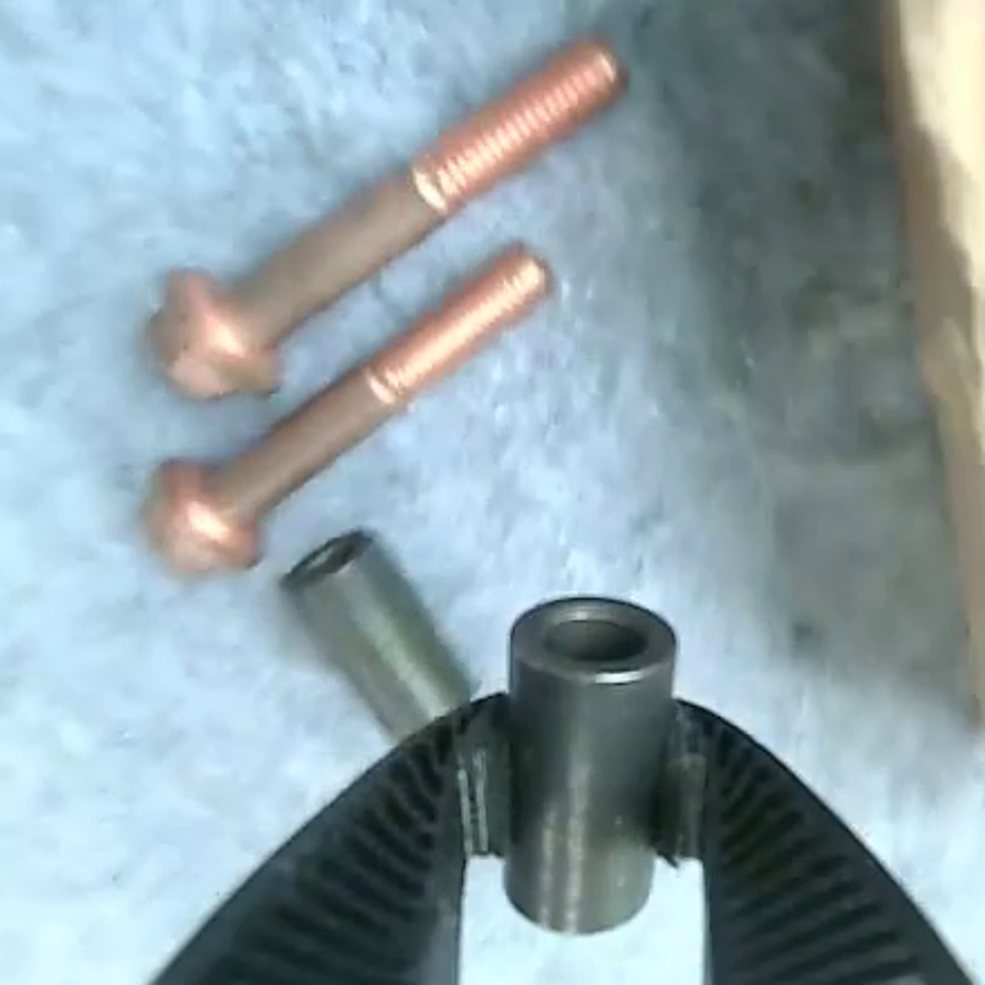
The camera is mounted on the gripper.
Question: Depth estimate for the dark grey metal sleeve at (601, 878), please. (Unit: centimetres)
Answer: 11.5 centimetres

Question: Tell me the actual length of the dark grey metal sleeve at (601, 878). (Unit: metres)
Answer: 0.039 metres

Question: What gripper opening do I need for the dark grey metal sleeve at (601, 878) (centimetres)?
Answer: 1.7 centimetres

